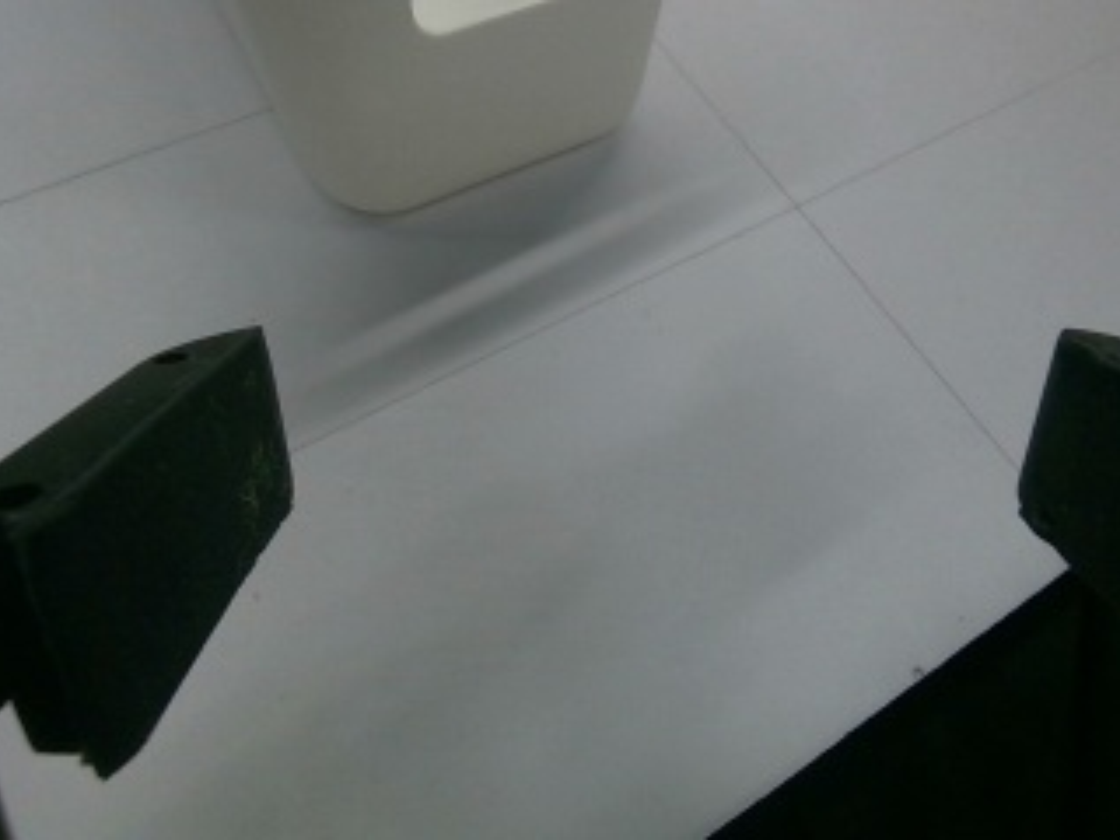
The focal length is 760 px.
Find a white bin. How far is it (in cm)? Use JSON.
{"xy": [432, 92], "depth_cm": 15.5}
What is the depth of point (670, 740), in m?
0.144
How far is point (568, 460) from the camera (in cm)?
16.6
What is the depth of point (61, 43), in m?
0.203
